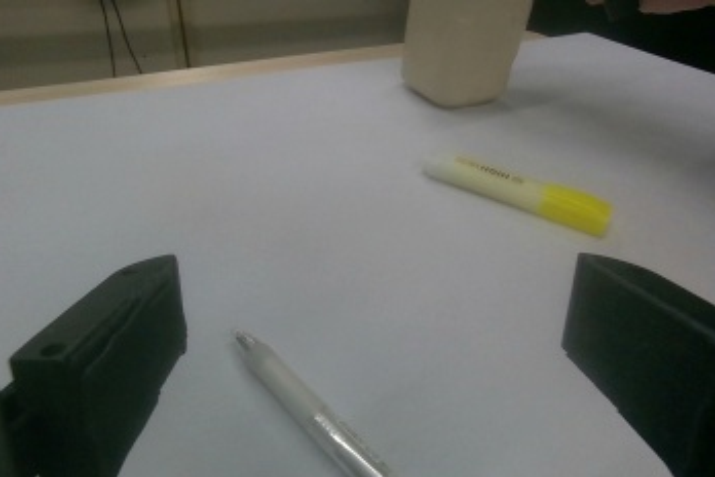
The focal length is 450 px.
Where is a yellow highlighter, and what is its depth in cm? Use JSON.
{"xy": [559, 202], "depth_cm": 27.4}
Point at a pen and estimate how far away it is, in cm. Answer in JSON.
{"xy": [331, 434], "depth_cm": 16.5}
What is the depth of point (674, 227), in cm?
28.2
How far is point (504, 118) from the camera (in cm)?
39.1
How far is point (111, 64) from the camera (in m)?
1.318
